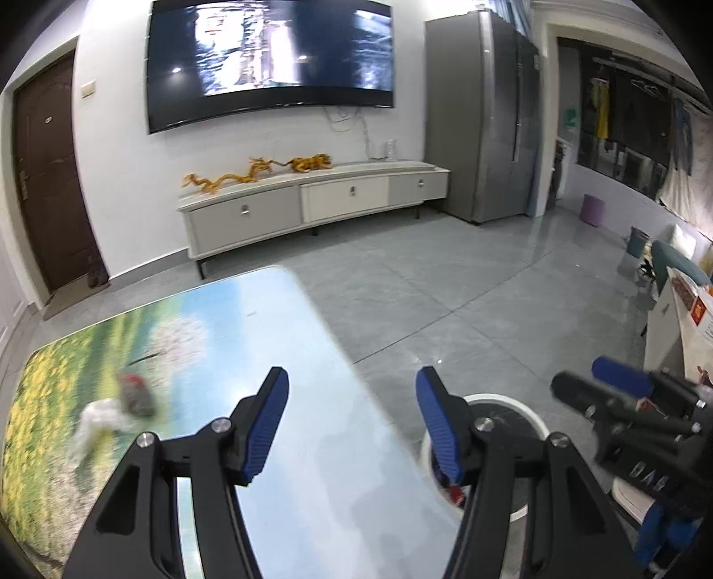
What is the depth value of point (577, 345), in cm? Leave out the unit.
85.2

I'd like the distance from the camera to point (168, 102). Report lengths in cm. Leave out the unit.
86.3

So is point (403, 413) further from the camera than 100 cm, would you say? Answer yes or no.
no

